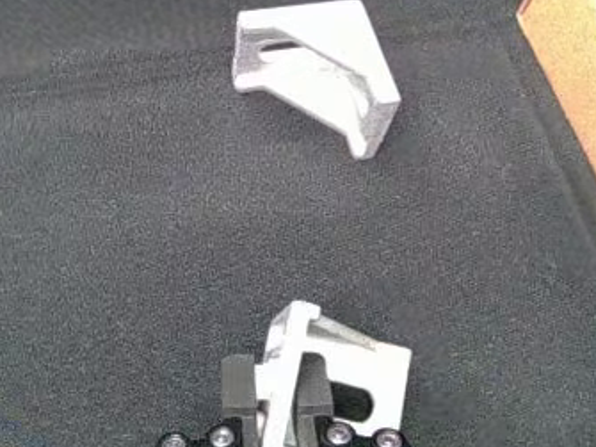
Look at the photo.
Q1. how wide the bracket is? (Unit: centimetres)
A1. 5.4 centimetres

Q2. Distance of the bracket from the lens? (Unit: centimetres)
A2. 23.1 centimetres

